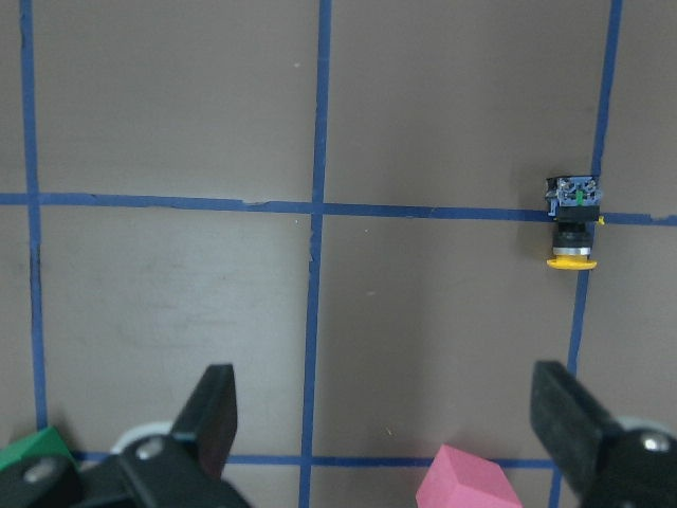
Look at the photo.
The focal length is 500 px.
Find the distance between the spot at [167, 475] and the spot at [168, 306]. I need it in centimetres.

About 35.9 cm.

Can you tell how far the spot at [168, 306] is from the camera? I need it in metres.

About 0.428 m.

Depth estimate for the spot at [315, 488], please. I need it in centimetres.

About 46.0 cm.

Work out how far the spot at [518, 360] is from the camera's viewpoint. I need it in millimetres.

About 448 mm.

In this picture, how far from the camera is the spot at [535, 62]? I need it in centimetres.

About 40.8 cm.

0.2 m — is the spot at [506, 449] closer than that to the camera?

Nope.

